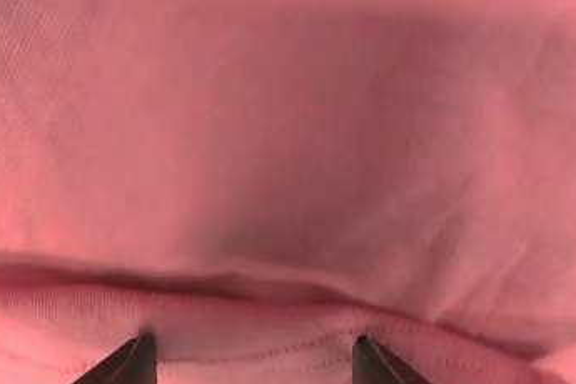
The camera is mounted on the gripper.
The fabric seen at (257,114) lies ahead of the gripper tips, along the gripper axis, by 1.2 centimeters.
